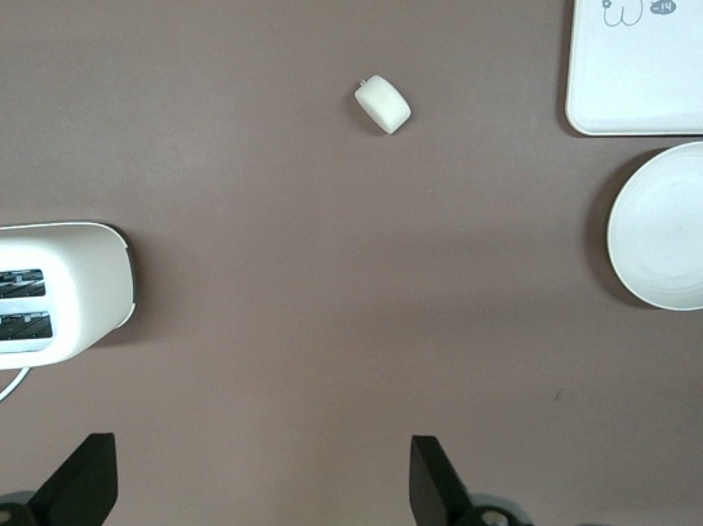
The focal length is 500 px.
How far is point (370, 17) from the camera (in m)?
0.568
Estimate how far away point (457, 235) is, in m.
0.610
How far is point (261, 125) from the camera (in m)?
0.590
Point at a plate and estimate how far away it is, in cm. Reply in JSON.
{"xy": [664, 227], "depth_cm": 60.3}
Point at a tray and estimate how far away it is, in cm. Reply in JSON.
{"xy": [639, 65], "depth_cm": 57.0}
